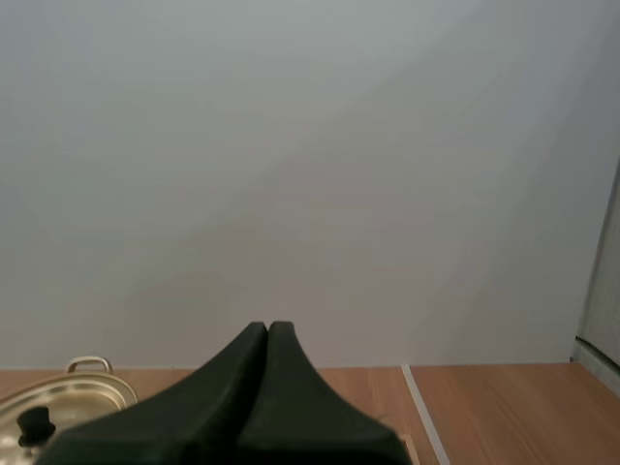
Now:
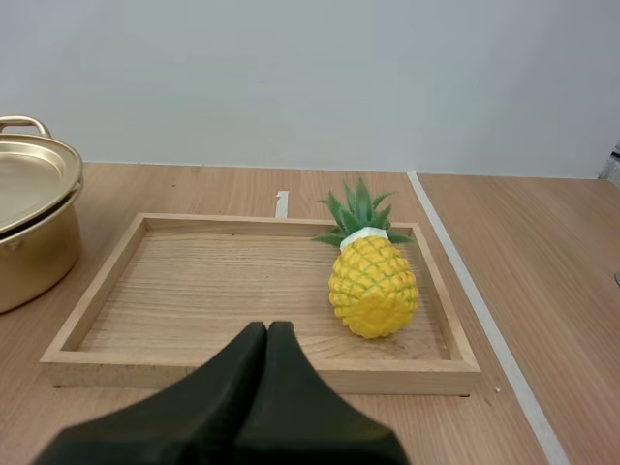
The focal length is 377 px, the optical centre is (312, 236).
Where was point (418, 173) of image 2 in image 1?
[411, 367]
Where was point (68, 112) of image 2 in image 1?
[119, 331]
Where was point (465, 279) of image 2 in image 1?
out of view
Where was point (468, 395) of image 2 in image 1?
out of view
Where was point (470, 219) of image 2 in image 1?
[458, 419]
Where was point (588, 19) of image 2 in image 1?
[523, 251]
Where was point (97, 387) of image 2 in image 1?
out of view
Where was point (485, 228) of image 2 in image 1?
[472, 429]
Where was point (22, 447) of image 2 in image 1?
out of view
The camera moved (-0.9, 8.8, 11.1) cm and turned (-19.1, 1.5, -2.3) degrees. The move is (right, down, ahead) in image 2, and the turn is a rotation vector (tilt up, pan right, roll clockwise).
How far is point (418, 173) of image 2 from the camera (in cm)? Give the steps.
Match in image 1: (411, 367)
Lens distortion: small
Corrected for the turn = (411, 367) rotated by (19.1, -1.5, 2.3) degrees = (393, 239)
Shift in y = 239 - 173 = 66 px
Pixels from centre = 239 - 236 = 3 px
Depth = (focal length · move down - pixels from centre · move ahead) / shift = (377 · 8.8 - 3 · 11.1) / 66 = (3317.6 - 33.3) / 66 = 3284.3 / 66 = 49.8 cm
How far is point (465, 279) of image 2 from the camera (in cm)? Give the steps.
Match in image 1: out of view, so can't triangulate
Depth by eye ≈ 32.6 cm
